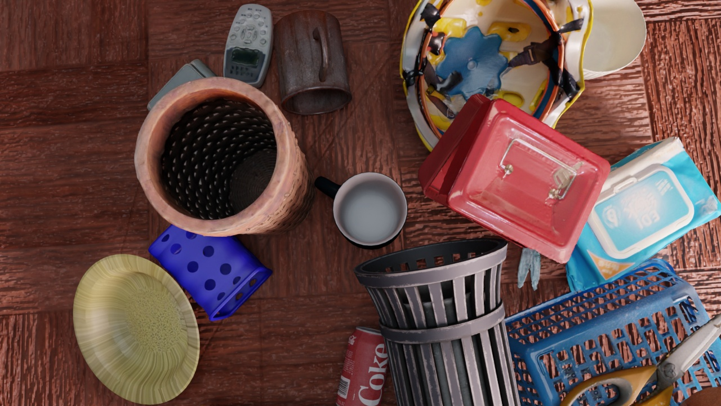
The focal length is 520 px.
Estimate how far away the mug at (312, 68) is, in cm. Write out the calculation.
Edge pixels: (310, 9), (310, 115)
Physical size ~ 13.1 cm
Apparent size = 115 - 9 = 106 px
Distance = focal length * physical size / apparent size = 520 * 13.1 / 106 = 64.3 cm
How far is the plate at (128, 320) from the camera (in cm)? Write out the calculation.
Edge pixels: (135, 255), (135, 403)
Physical size ~ 17.9 cm
Apparent size = 403 - 255 = 148 px
Distance = focal length * physical size / apparent size = 520 * 17.9 / 148 = 62.9 cm
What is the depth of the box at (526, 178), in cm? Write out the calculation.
Edge pixels: (440, 138), (588, 219)
Physical size ~ 18.6 cm
Apparent size = sqrt((588 - 440)**2 + (219 - 138)**2) = 169 px
Distance = focal length * physical size / apparent size = 520 * 18.6 / 169 = 57.2 cm
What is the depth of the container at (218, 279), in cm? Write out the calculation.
Edge pixels: (170, 225), (246, 301)
Physical size ~ 13.0 cm
Apparent size = sqrt((246 - 170)**2 + (301 - 225)**2) = 107 px
Distance = focal length * physical size / apparent size = 520 * 13.0 / 107 = 63.2 cm
